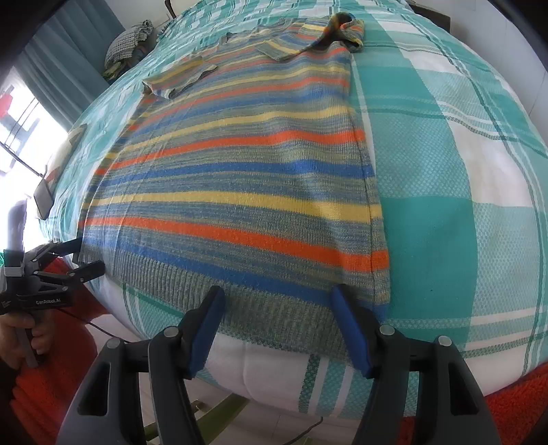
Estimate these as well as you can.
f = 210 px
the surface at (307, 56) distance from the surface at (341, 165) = 7.1 inches
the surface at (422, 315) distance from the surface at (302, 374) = 3.0 inches
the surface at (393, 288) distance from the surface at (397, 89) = 7.0 inches
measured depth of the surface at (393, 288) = 3.9 inches
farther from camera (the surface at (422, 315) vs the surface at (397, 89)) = the surface at (397, 89)
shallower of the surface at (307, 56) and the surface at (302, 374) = the surface at (302, 374)
